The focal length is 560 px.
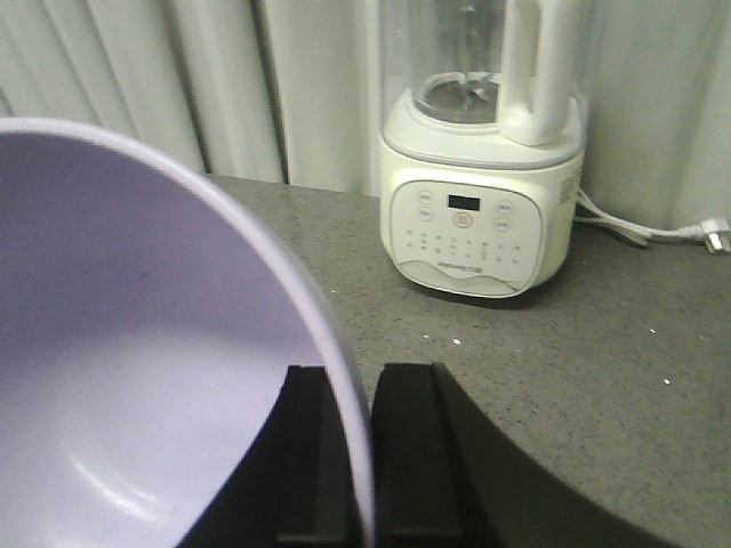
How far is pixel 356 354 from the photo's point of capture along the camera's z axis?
0.563 m

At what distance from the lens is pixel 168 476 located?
0.530 feet

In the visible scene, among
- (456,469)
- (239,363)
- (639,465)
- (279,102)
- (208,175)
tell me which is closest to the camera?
(456,469)

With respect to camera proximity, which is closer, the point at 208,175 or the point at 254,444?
the point at 254,444

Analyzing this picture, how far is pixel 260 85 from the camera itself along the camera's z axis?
2.457 ft

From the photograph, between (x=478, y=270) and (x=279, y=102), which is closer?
(x=478, y=270)

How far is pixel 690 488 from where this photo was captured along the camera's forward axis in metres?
0.437

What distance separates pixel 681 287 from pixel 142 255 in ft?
1.991

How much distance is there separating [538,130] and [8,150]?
45.6 centimetres

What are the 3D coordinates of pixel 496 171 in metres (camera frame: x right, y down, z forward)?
(0.114, -0.076, 0.505)

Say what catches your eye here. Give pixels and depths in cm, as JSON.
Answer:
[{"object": "bowl", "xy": [137, 344], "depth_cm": 16.4}, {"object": "blender", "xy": [480, 147], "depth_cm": 52.1}]

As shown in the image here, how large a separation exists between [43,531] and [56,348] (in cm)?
4.9

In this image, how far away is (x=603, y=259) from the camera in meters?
0.653

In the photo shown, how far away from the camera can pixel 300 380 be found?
4.18 inches

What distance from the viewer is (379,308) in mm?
612

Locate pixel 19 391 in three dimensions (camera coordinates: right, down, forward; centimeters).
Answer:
(-9.7, 3.7, 16.0)

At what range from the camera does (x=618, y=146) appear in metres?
0.648

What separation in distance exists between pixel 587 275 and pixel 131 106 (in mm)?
657
